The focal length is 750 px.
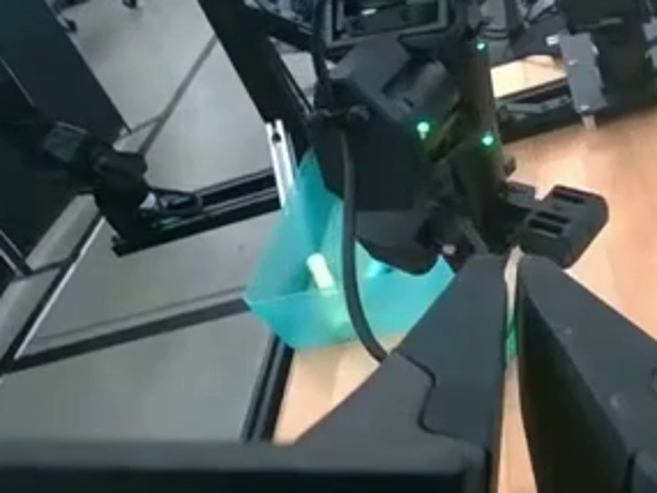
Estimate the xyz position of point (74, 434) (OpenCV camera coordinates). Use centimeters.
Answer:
(-68.7, 51.4, 226.4)

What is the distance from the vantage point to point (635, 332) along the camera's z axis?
0.08 m

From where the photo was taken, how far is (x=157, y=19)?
519.2 centimetres

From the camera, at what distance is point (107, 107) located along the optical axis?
413.7cm

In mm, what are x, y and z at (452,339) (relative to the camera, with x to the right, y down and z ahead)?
(13, 10, 78)

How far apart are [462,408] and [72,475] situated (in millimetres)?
36

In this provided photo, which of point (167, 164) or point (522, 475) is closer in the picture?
point (522, 475)

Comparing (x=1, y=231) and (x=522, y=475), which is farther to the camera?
(x=1, y=231)

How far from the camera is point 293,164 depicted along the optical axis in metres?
0.83

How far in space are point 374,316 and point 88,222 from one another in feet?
9.67

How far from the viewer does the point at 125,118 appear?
409.6cm

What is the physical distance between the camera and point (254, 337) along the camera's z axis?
2239 mm

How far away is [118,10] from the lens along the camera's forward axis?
558.8 centimetres

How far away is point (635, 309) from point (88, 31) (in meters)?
5.44

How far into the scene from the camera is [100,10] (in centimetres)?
568.4

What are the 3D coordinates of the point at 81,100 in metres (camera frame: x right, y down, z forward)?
(-1.212, -0.739, 3.942)

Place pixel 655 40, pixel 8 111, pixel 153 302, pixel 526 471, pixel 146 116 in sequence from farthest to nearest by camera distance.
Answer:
pixel 146 116 → pixel 153 302 → pixel 8 111 → pixel 655 40 → pixel 526 471

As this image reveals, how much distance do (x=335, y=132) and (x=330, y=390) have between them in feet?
1.04

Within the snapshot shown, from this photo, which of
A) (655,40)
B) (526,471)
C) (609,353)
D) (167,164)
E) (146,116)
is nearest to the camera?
(609,353)

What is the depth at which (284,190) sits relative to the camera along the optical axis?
0.81 m

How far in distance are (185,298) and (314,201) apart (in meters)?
1.85

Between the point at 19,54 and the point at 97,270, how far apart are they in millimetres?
1247
